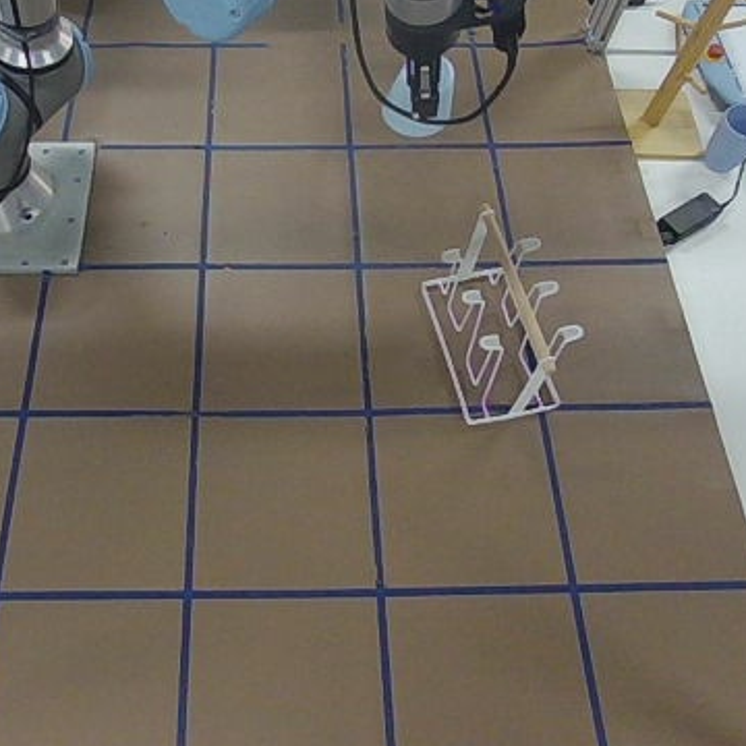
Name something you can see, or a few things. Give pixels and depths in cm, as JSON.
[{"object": "white wire cup rack", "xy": [485, 313], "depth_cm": 113.9}, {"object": "wooden mug tree stand", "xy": [662, 119], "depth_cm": 139.4}, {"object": "black power adapter", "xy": [672, 224], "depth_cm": 128.0}, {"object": "blue cup on desk", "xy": [736, 135], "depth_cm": 129.0}]
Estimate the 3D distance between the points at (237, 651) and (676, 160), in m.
1.117
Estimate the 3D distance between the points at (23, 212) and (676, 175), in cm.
111.7
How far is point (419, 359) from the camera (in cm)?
110.2
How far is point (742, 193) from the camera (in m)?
1.342
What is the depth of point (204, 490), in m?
1.009
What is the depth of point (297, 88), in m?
1.367
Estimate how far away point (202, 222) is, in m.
1.220
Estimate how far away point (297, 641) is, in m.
0.918
